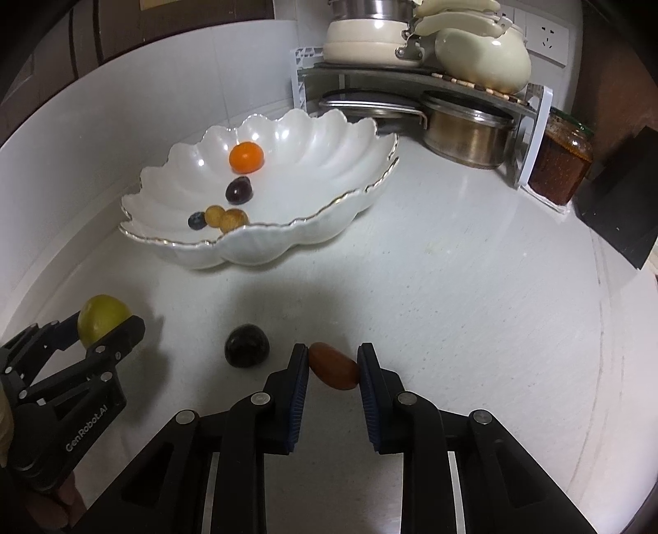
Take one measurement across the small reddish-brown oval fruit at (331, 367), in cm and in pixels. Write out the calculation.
Real size ≈ 1.6 cm
Edge pixels: (323, 382), (341, 352)
Size in the image = √((341 − 323)² + (382 − 352)²) = 35 px
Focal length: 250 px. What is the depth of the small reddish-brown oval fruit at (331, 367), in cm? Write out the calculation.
Depth = focal length × real size ÷ size in the image = 250 × 1.6 ÷ 35 = 11.4 cm
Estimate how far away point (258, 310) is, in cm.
17.9
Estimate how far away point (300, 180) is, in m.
0.277
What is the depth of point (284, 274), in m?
0.199
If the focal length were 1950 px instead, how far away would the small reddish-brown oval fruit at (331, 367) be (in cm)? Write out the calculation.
Depth = focal length × real size ÷ size in the image = 1950 × 1.6 ÷ 35 = 89.1 cm
